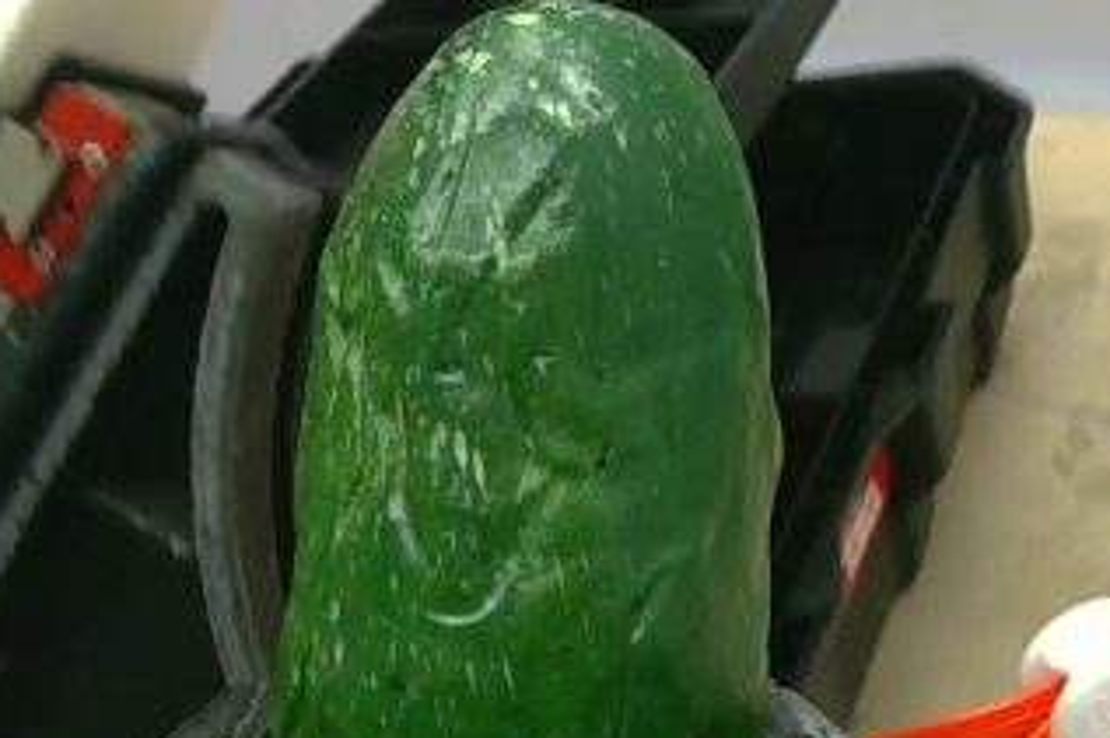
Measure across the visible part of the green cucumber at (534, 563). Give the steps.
Physical size ≈ 3.8 cm
Edges: (295, 550), (767, 576)
Size in the image = √((767 − 295)² + (576 − 550)²) = 473 px
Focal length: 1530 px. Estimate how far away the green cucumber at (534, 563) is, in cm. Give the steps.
Depth = focal length × physical size ÷ size in the image = 1530 × 3.8 ÷ 473 = 12.3 cm
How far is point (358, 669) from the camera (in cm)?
11.5
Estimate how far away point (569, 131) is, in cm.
11.7
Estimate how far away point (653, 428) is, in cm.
11.6
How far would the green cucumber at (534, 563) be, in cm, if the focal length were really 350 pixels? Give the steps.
Depth = focal length × physical size ÷ size in the image = 350 × 3.8 ÷ 473 = 2.8 cm
